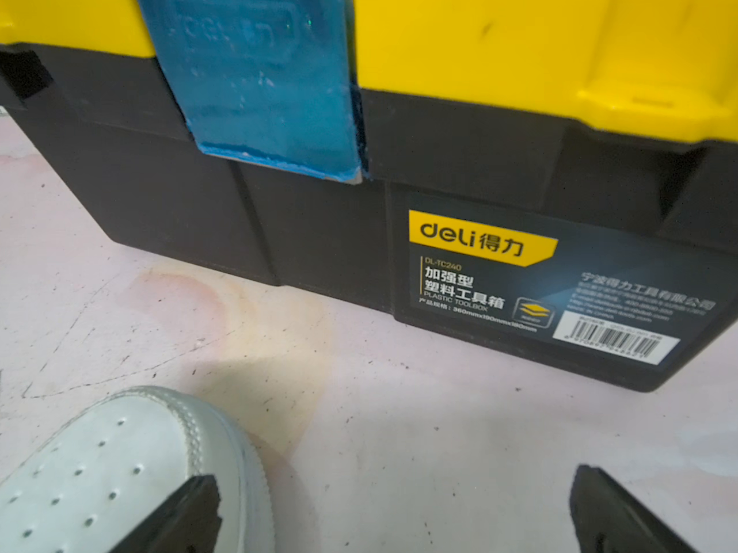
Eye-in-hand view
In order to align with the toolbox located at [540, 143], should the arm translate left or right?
Right
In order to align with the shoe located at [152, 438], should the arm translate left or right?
Left
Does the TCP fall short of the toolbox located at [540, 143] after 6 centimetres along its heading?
No
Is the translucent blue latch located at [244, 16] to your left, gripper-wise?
Yes
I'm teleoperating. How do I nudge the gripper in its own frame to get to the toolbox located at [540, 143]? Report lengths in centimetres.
3.8 centimetres right; 7.1 centimetres up; 4.2 centimetres forward
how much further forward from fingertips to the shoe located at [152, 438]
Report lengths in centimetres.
2.7 centimetres
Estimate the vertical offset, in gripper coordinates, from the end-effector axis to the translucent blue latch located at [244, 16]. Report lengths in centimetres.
9.8 centimetres up
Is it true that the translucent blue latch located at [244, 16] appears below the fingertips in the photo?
No
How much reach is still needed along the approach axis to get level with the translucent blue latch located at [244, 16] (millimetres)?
55 millimetres
